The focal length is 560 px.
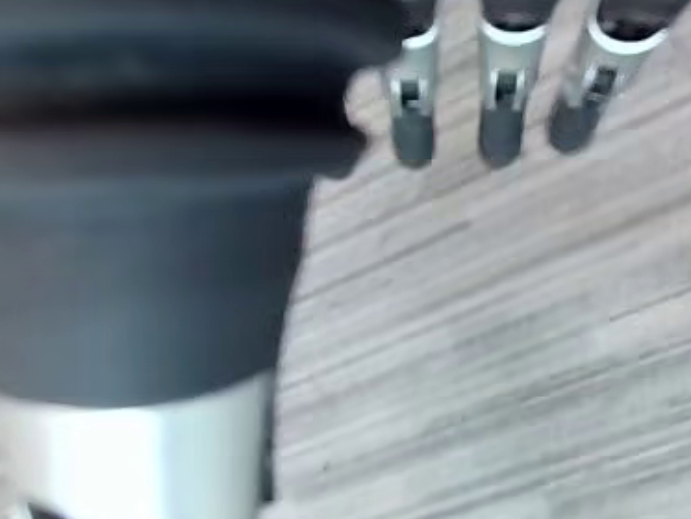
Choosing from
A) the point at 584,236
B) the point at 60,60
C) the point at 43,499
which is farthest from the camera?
the point at 584,236

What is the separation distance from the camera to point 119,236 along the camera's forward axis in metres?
0.074

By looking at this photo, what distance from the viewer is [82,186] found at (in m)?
0.061

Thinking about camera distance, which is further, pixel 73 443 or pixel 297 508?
pixel 297 508

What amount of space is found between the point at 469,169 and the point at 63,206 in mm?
522

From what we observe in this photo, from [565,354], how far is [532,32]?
16.86 inches

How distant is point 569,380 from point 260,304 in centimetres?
47.7

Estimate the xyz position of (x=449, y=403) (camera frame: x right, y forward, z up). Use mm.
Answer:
(103, 544, -143)

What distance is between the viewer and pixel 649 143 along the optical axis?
49.1 centimetres

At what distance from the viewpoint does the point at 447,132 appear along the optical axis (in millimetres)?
574

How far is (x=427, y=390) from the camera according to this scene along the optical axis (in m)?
0.555

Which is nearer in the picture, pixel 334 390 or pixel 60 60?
pixel 60 60

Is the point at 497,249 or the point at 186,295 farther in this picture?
the point at 497,249

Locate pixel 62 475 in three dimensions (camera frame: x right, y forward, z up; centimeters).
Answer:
(-4.8, 10.1, -3.7)

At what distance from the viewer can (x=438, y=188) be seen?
57.3 cm

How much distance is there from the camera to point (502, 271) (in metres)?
0.535

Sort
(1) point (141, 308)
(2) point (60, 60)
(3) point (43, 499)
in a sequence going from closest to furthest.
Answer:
1. (2) point (60, 60)
2. (1) point (141, 308)
3. (3) point (43, 499)

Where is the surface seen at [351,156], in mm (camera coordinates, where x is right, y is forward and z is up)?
(1, 69, 13)

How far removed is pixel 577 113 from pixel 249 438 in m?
0.130

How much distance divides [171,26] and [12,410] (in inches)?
2.96

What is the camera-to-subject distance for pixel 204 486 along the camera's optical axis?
105mm

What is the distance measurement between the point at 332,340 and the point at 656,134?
382 millimetres

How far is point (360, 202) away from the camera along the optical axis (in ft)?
2.001
